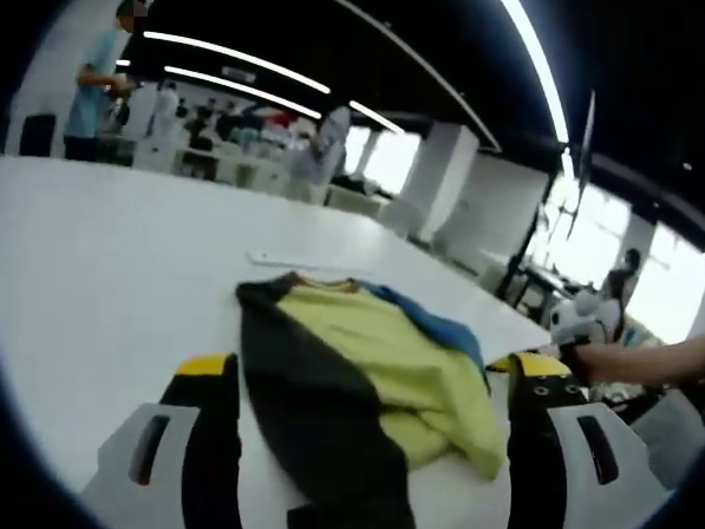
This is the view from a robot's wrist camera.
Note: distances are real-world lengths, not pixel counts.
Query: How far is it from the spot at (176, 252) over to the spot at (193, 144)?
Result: 1.97 metres
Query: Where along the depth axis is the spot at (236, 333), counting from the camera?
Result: 0.24 metres
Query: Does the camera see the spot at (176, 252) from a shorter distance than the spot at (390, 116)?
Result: Yes
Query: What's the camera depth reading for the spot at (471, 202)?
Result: 4.34 metres
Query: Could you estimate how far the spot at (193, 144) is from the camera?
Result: 1.63 metres
